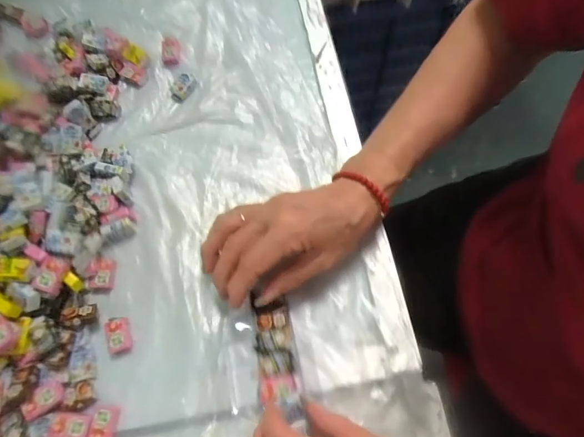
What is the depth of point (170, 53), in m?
0.41
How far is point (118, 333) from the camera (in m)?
0.31
